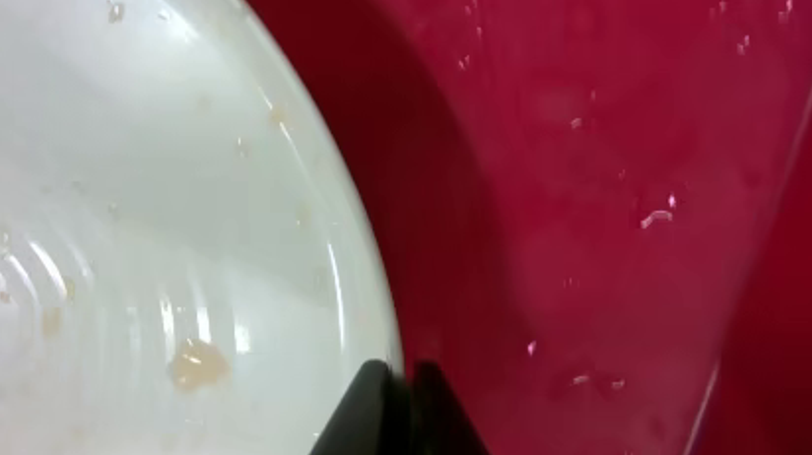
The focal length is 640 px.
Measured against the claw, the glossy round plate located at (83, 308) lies left.
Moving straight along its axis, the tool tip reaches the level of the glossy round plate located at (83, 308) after 0.02 m.
